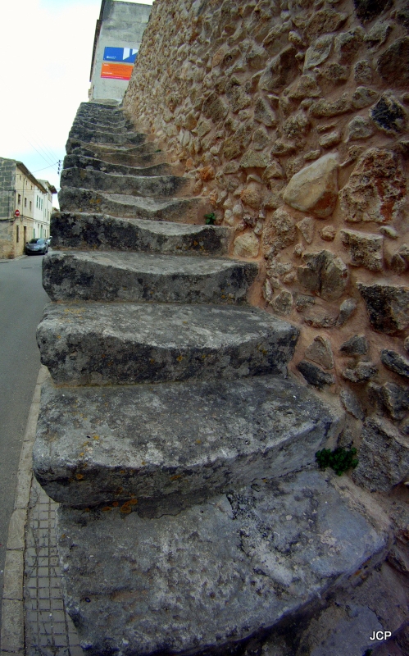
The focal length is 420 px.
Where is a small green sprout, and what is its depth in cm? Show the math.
Pixel: (337, 459)
Edges: (315, 457), (357, 460)
Apparent size = sqrt((357 - 315)**2 + (460 - 457)**2) = 42 px
Actual size ~ 11.0 cm
Depth = focal length * actual size / apparent size = 420 * 11.0 / 42 = 110.0 cm
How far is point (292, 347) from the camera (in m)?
1.258
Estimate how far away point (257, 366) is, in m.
1.240
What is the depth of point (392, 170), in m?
0.980
